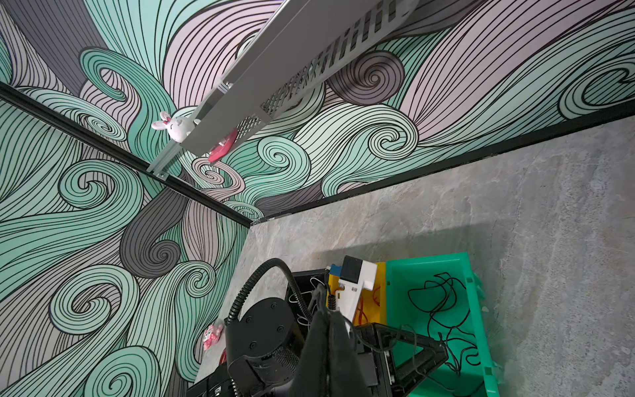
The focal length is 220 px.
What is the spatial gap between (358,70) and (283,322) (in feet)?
1.248

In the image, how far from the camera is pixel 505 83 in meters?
0.365

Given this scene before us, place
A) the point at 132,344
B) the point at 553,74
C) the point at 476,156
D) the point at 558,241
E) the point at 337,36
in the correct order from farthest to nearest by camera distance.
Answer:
the point at 132,344
the point at 476,156
the point at 553,74
the point at 558,241
the point at 337,36

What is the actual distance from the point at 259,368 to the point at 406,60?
0.437m

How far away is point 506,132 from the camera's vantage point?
43.1cm

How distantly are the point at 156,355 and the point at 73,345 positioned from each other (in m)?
0.196

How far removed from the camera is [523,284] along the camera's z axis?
0.310 meters

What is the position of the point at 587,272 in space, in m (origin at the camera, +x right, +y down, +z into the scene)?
(0.324, 0.090, 0.276)

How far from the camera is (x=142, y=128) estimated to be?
2.006ft

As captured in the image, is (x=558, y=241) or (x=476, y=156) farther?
(x=476, y=156)

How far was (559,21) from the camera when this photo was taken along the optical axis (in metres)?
0.290

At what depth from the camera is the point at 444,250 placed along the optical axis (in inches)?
15.73

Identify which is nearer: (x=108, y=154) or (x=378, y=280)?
(x=378, y=280)

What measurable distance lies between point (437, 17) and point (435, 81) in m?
0.092

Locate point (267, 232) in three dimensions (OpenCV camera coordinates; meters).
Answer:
(-0.220, 0.130, 0.832)

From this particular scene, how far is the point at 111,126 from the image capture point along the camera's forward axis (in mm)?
627

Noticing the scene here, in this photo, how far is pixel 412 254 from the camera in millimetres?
434
